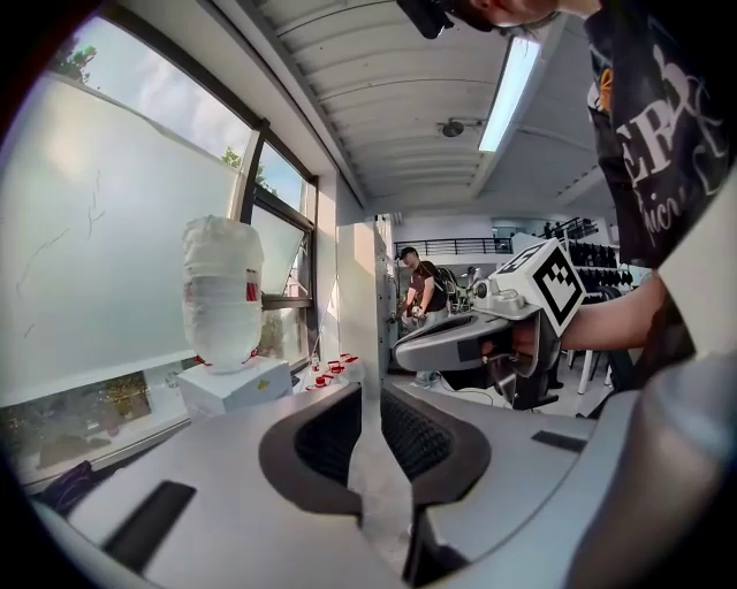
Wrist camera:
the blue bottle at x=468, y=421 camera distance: blue bottle not visible
